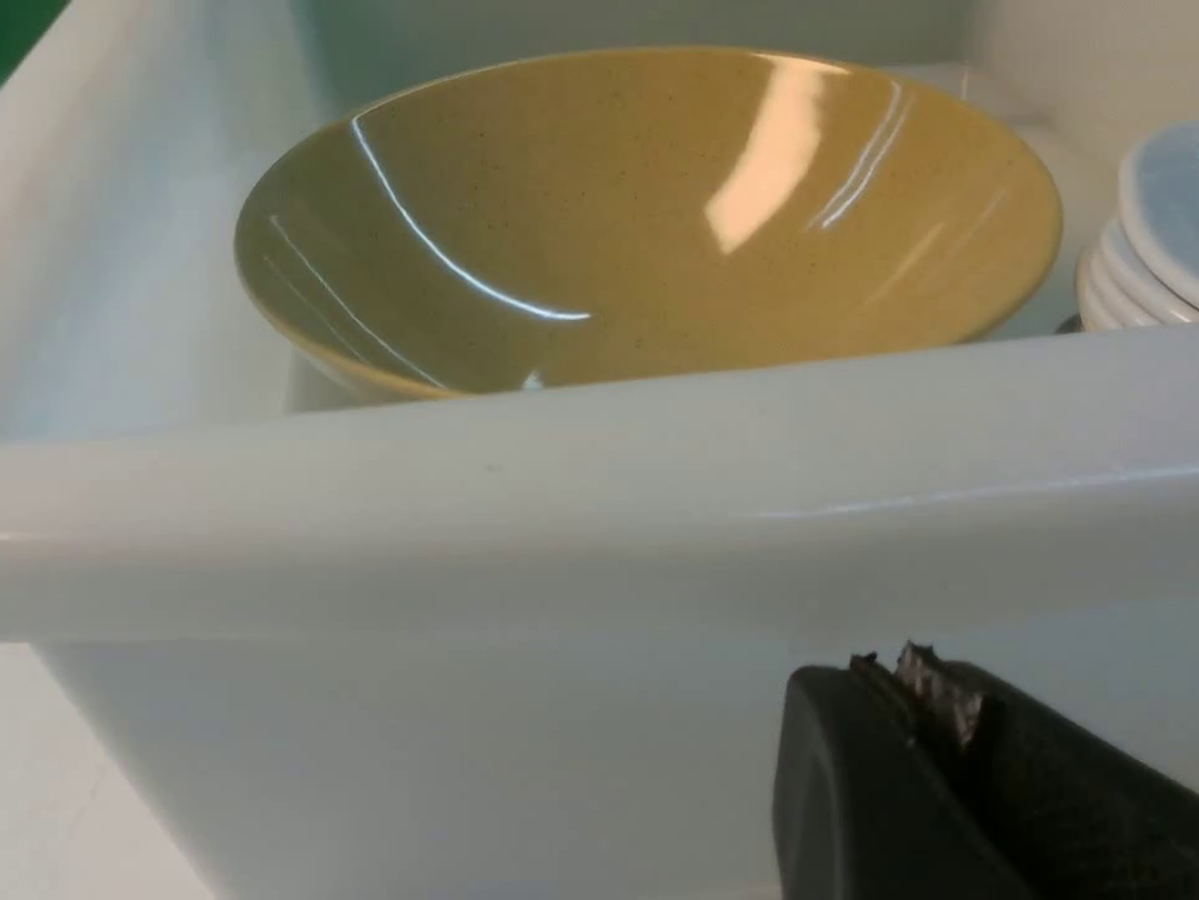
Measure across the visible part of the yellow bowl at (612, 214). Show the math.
Physical span ≈ 21.5 cm
Opposite edges: (235, 251), (1048, 174)
Span in pixels = sqrt((1048 - 235)^2 + (251 - 174)^2) = 817 px
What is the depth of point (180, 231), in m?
0.285
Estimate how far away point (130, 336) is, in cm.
23.7
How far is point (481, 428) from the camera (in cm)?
13.4
